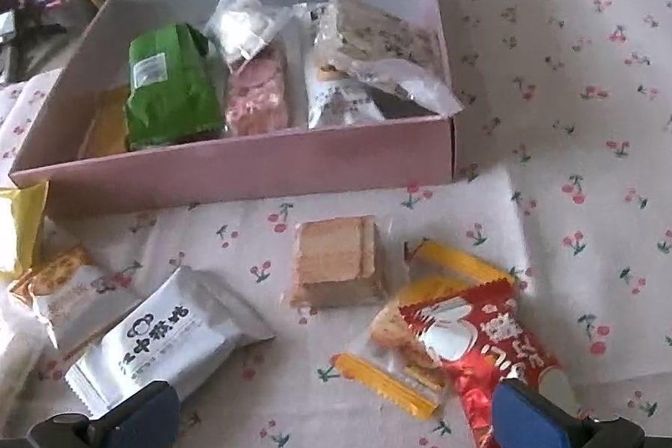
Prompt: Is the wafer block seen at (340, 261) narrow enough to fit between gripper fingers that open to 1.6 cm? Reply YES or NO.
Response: NO

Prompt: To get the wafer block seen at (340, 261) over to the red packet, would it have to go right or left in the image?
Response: right

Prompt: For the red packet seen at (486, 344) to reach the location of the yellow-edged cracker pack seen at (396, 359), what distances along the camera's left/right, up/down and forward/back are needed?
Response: 3.1 cm left, 1.0 cm down, 2.5 cm forward

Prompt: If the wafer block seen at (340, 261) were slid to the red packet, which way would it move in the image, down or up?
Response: down

